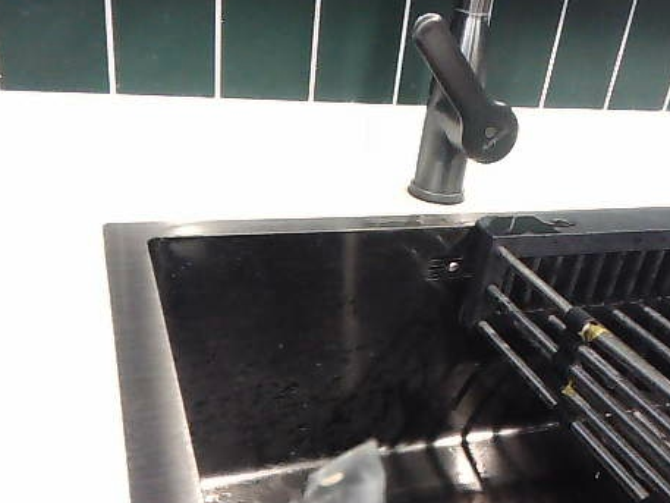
What's the camera-distance offset of the spot at pixel column 513, row 339 beyond the spot at pixel column 103, row 291?
=> 13.2 cm
How much farther off is the spot at pixel column 266, row 452 than the spot at pixel column 245, row 223?
=> 6.9 cm
Please verify whether the lens is less than 18 cm from the spot at pixel column 550, row 374. True or false?
=> false
Find the distance between the spot at pixel column 213, row 428 and the camera.
=> 49.3 cm
